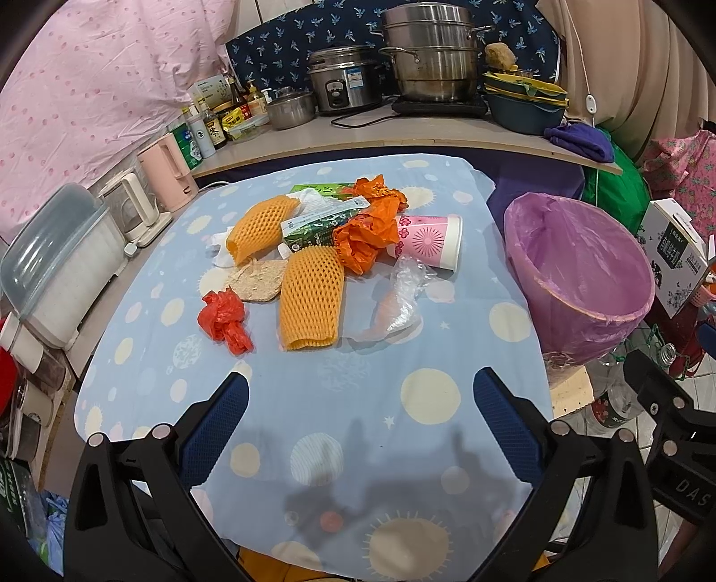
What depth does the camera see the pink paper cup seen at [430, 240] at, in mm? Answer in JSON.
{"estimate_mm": 289}
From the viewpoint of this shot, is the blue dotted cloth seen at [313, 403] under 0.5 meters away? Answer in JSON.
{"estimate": true}
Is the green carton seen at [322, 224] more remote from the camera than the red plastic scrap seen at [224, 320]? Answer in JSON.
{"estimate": true}
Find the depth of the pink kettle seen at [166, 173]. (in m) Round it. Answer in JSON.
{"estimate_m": 0.63}
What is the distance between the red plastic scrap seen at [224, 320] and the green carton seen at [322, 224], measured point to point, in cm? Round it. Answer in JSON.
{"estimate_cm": 17}
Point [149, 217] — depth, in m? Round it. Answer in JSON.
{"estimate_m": 0.59}
